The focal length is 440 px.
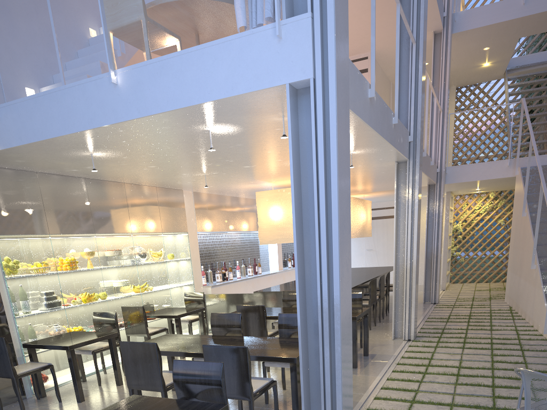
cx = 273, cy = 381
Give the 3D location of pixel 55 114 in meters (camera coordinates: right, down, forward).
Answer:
(-0.87, -1.06, 1.75)

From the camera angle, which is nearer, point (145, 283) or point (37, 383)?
point (37, 383)

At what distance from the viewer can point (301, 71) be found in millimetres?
1329

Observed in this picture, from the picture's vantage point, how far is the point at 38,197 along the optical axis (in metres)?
2.49

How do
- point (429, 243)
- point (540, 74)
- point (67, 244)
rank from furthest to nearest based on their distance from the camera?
point (540, 74)
point (429, 243)
point (67, 244)

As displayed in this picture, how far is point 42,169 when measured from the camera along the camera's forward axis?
7.92 feet

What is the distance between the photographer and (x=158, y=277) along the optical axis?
3467 millimetres

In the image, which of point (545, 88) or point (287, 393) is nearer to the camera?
point (287, 393)

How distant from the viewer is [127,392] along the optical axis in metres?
2.52

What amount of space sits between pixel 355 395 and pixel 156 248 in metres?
2.10

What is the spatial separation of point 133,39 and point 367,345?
199 cm

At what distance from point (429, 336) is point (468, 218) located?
3.92m

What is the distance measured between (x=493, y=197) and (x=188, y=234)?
452 cm

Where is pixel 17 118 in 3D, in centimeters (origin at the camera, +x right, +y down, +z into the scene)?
(-107, -110, 183)

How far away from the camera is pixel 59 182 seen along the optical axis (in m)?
2.61

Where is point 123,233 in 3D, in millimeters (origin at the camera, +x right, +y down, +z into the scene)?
(-1058, -1043, 3094)

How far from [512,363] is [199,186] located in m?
2.64

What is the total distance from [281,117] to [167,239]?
6.61 feet

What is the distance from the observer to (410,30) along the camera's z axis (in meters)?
2.53

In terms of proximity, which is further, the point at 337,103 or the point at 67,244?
the point at 67,244

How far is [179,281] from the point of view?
371 cm

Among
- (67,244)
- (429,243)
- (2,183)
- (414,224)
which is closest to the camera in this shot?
(2,183)

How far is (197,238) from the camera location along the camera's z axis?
413 cm
